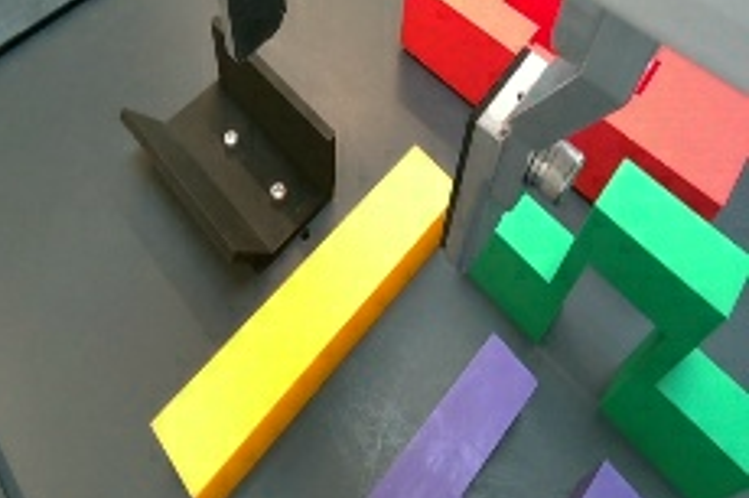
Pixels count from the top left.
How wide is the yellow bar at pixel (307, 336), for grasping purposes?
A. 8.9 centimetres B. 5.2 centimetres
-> B
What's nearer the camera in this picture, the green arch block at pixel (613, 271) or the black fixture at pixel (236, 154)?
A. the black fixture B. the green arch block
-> B
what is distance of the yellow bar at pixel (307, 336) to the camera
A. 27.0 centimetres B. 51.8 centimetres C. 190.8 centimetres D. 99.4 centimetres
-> A
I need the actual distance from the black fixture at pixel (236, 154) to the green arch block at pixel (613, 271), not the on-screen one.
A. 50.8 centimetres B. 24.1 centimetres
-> B
